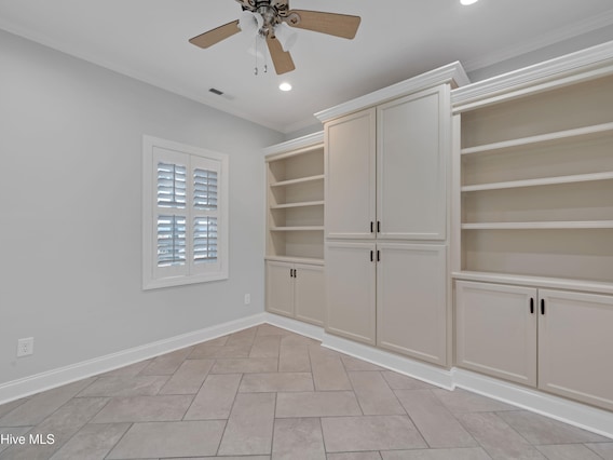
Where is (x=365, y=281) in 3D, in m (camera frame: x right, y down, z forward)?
(0.60, 0.52, 2.92)

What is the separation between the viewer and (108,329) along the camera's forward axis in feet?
8.78

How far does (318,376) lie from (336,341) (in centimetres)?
63

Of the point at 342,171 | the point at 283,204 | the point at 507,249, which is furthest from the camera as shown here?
the point at 283,204

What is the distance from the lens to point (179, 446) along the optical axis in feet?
5.61

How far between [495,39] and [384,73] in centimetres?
93

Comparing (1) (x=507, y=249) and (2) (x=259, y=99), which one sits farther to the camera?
(2) (x=259, y=99)

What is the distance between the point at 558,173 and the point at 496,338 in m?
1.39

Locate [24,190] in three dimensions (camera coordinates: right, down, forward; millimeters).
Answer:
(-2235, -312, 2246)

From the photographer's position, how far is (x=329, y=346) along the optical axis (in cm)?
321

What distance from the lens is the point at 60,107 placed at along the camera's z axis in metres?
2.42

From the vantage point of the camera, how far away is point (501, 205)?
8.29 ft

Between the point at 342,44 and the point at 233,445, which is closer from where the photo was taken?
the point at 233,445

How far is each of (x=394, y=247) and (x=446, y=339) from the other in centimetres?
88

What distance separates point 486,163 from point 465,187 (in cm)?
42

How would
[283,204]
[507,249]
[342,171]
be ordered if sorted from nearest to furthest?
[507,249]
[342,171]
[283,204]

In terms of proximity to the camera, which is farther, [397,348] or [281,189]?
[281,189]

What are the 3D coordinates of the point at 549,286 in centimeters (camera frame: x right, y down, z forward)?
(173, 40, 206)

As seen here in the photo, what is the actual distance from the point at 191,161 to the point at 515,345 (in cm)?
352

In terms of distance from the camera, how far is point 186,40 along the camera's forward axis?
2.41 meters

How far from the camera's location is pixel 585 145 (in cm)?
219

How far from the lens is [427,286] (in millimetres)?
2514

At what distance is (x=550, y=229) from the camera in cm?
230
